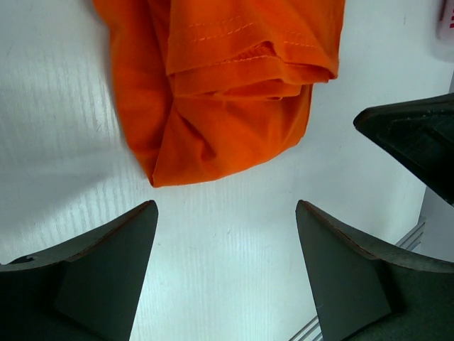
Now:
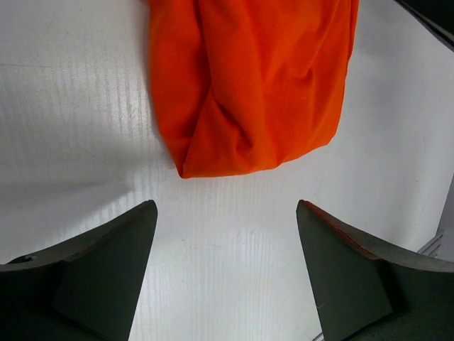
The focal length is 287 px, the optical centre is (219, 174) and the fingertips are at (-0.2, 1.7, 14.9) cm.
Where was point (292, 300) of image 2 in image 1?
[274, 296]
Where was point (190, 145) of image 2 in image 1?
[158, 157]
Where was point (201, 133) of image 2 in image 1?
[167, 145]
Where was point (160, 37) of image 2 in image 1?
[121, 59]
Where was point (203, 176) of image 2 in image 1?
[173, 184]
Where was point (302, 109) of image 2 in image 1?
[272, 117]
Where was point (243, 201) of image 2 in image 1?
[217, 203]
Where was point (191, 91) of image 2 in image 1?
[155, 109]
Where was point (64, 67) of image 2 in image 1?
[27, 89]
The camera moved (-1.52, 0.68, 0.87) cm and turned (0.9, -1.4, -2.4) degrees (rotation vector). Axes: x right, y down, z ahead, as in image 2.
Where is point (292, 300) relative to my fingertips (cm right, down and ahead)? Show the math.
Same point in image 1: (274, 296)
Lens distortion: small
With the camera's turn undone = (274, 296) rotated by (-0.9, 1.4, 2.4) degrees = (276, 304)
Parallax in x = 276 − 292 = -16 px
Pixels from centre = 276 − 219 = 57 px
Depth = (focal length × move right − pixels from centre × move ahead) / parallax = (287 × (-1.52) − 57 × 0.87) / (-16) = (-436.24 − 49.59) / (-16) = -485.83 / (-16) = 30.4 cm
Right of the camera ≈ 8.0 cm
Down from the camera ≈ 13.5 cm
From the fingertips = (right, down, depth) − fingertips = (8.0, 13.5, 30.4) − (-0.2, 1.7, 14.9) = (8.2, 11.8, 15.5) cm
Between the fingers? no
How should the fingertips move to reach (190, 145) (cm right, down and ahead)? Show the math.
Same point in image 1: (158, 157)
Lens distortion: small
With the camera's turn undone = (158, 157) rotated by (-0.9, 1.4, 2.4) degrees = (166, 159)
Parallax in x = 166 − 190 = -24 px
Pixels from centre = 166 − 219 = -53 px
Depth = (focal length × move right − pixels from centre × move ahead) / parallax = (287 × (-1.52) − (-53) × 0.87) / (-24) = (-436.24 − (-46.11)) / (-24) = -390.13 / (-24) = 16.3 cm
Right of the camera = (x − centre x) × depth / focal length = (190 − 219) × 16.3 / 287 = -1.6 cm
Down from the camera = (y − centre y) × depth / focal length = (145 − 174) × 16.3 / 287 = -1.6 cm
From the fingertips = (right, down, depth) − fingertips = (-1.6, -1.6, 16.3) − (-0.2, 1.7, 14.9) = (-1.4, -3.3, 1.4) cm
Between the fingers? no
